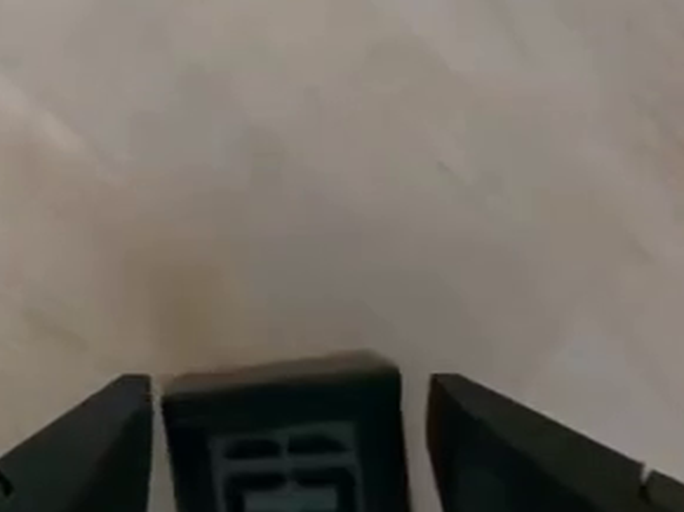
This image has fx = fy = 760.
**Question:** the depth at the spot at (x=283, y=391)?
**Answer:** About 10 centimeters

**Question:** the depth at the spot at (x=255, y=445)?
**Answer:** About 10 centimeters

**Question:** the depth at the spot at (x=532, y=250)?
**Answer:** About 13 centimeters

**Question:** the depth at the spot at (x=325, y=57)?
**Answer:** About 13 centimeters

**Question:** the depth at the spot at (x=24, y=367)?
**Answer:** About 12 centimeters

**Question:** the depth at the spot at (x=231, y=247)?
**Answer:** About 12 centimeters

